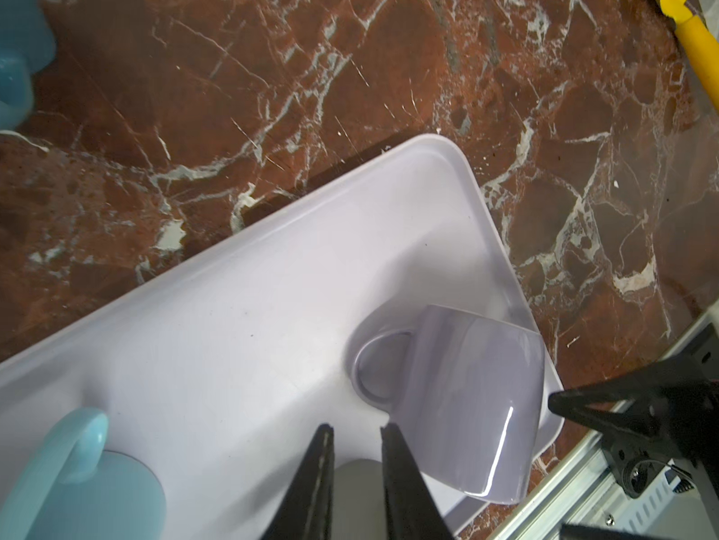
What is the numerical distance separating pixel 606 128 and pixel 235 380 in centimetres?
38.8

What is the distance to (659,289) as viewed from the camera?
0.319 m

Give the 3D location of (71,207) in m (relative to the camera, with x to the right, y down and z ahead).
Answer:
(-0.171, -0.035, 0.178)

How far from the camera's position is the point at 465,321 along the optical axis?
181 mm

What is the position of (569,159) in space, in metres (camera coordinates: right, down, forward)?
(0.195, -0.096, 0.281)

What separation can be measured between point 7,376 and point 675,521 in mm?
596

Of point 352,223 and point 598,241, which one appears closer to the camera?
point 352,223

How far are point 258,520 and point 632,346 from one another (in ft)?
1.228

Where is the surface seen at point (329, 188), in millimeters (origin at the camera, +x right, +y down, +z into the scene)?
(-21, -53, 213)

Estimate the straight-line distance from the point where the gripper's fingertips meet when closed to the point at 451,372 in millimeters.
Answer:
99

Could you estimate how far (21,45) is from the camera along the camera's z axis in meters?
0.149

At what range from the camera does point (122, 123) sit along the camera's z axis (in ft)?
0.603

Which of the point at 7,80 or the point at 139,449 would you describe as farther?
the point at 139,449

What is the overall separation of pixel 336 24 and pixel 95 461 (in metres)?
0.299

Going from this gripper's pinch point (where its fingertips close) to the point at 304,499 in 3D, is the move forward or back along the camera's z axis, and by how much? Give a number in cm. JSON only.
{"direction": "back", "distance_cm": 3.0}

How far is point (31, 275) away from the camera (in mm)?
174

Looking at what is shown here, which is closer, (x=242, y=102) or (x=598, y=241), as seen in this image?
(x=242, y=102)

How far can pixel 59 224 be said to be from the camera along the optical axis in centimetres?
17.7

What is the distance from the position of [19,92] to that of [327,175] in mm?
159

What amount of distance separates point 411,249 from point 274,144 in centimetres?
12.2

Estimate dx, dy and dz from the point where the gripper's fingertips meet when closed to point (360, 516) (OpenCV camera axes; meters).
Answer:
(0.002, 0.089, 0.090)

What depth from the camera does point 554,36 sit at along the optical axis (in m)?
0.272

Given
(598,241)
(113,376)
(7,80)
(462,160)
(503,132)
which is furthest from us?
(598,241)

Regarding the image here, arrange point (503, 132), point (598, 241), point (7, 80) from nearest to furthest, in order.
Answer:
1. point (7, 80)
2. point (503, 132)
3. point (598, 241)

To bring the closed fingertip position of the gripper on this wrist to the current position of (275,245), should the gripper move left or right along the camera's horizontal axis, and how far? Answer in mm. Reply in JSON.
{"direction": "left", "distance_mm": 57}

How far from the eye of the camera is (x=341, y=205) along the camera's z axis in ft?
0.720

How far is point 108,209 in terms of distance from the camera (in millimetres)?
183
